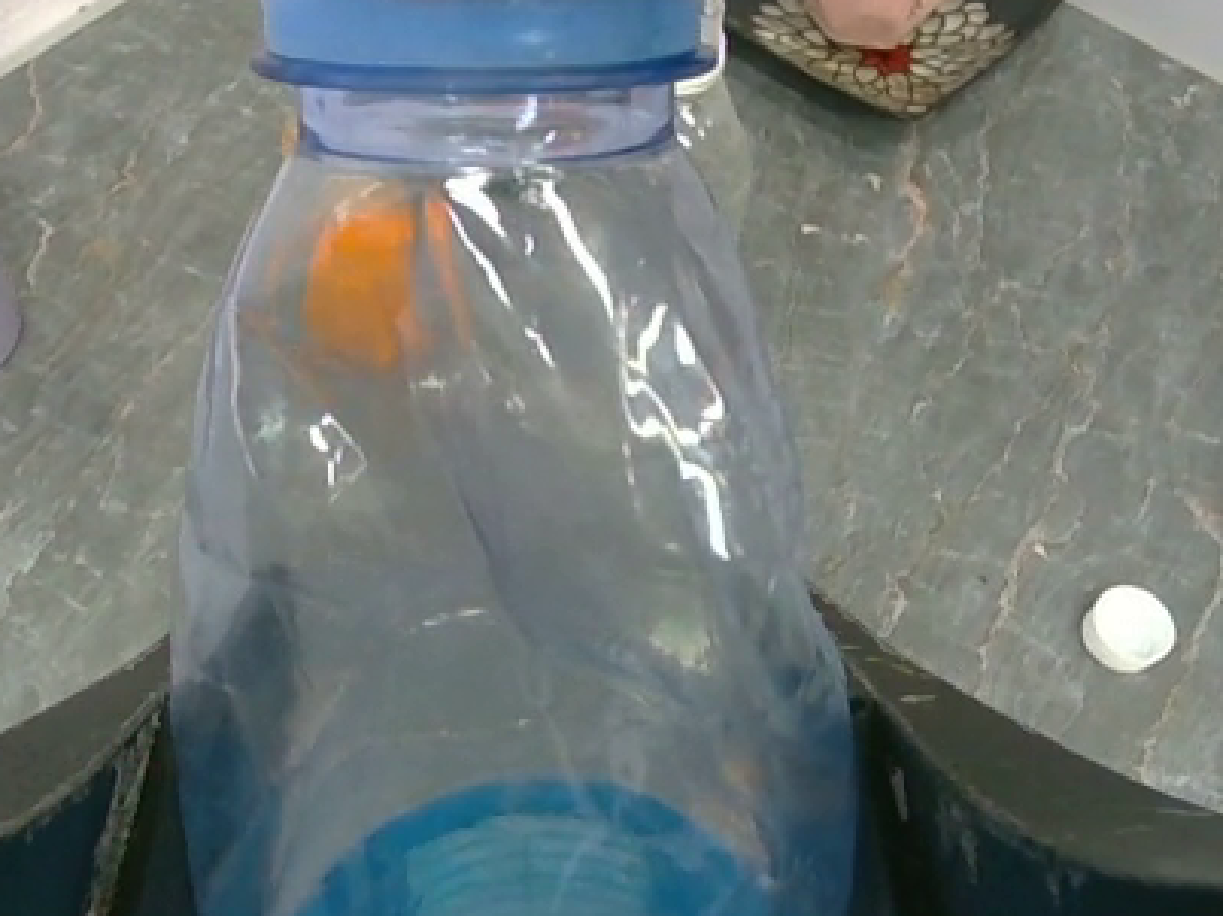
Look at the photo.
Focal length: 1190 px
From where the picture was taken, the translucent blue bottle is about 0.085 m away.
The span of the white cap at pixel x=1127, y=626 from edge to edge is 0.035 m.
The straight-line distance between the white cap at pixel x=1127, y=626 and the translucent blue bottle at pixel x=514, y=747 is 0.436 m.
